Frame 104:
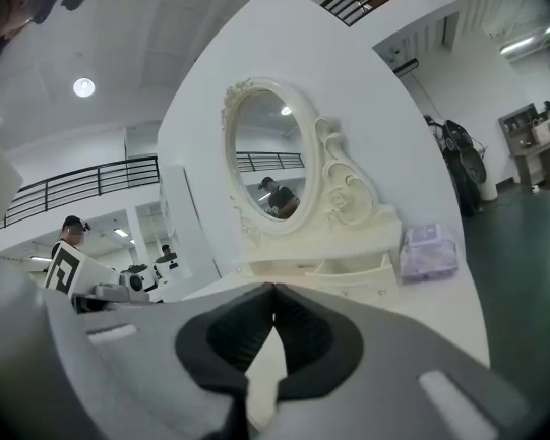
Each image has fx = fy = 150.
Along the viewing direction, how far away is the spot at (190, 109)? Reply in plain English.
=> Around 3.4 feet.
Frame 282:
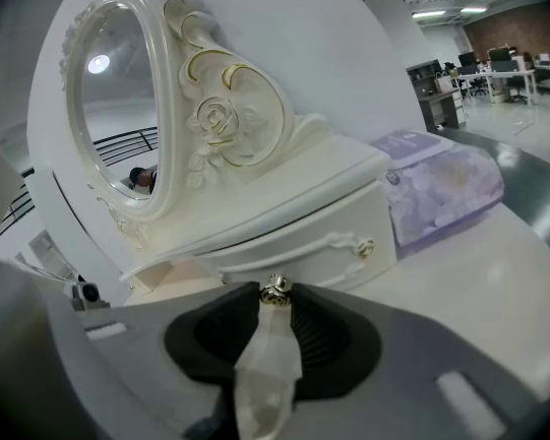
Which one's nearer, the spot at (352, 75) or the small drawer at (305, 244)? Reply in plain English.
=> The closer one is the small drawer at (305, 244).
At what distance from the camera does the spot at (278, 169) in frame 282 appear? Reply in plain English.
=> 0.7 feet.
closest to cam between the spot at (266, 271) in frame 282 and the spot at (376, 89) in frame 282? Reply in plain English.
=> The spot at (266, 271) in frame 282, it seems.
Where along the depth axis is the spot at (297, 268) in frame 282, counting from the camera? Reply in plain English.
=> Depth: 0.4 feet.
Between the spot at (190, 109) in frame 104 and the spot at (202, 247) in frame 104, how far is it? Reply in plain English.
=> Estimated: 4.2 feet.
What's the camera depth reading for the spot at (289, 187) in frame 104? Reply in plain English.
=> It's roughly 1.8 feet from the lens.
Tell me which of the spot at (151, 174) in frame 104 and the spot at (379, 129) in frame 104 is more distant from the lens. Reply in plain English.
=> Probably the spot at (151, 174) in frame 104.
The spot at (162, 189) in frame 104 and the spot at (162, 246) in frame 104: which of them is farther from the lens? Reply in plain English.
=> My answer is the spot at (162, 246) in frame 104.
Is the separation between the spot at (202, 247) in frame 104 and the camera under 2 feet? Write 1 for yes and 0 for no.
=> 0
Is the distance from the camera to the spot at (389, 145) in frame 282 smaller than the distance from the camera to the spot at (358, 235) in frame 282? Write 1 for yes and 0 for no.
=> 0
